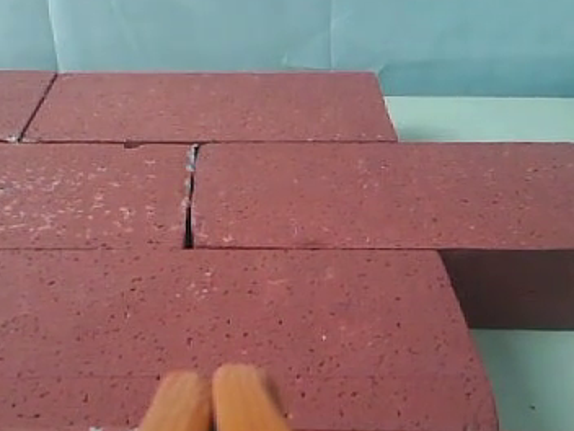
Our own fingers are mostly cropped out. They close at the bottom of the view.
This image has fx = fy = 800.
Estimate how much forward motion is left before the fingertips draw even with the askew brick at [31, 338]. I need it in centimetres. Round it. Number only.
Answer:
20
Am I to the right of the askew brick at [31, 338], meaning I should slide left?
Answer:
yes
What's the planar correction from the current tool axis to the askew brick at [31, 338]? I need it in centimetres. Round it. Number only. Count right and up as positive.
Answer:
-8, -10
